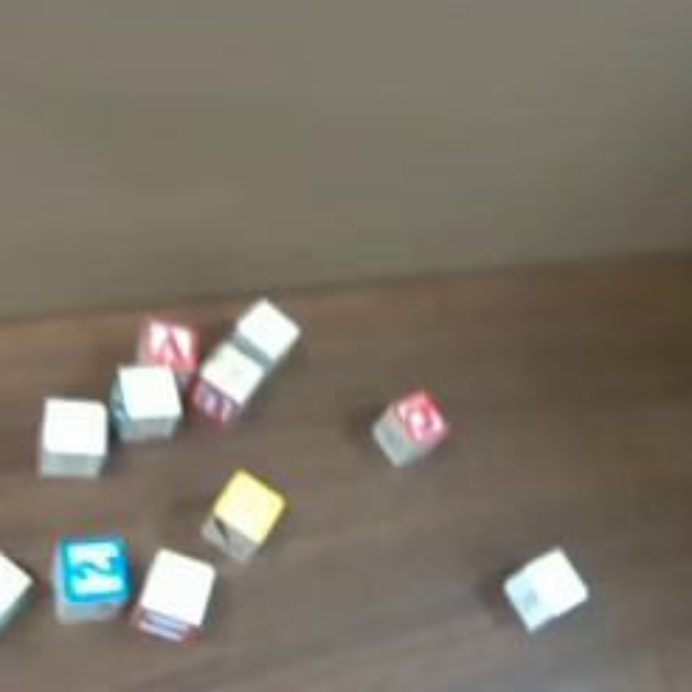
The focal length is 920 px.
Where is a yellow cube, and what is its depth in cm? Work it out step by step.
Location: (246, 510)
Edges: (222, 550), (264, 484)
Size in pixels = √((264 - 222)² + (550 - 484)²) = 78 px
True size ≈ 4.2 cm
Depth = focal length · true size / size in pixels = 920 · 4.2 / 78 = 49.5 cm
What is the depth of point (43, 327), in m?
0.543
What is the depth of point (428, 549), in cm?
54.0
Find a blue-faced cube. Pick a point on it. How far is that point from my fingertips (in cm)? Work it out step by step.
Where the fingertips would meet: at (304, 623), depth ≈ 9.5 cm
Blue-faced cube: at (91, 575), depth ≈ 43.3 cm
Forward = object depth - fingertip depth = 43.3 - 9.5 = 33.8 cm
Right of the fingertips ≈ -10.4 cm
Down from the fingertips ≈ 9.7 cm
Total distance = √(forward² + right² + down²) = √(33.8² + (-10.4)² + 9.7²) = 36.7 cm
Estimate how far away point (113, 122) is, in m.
0.441
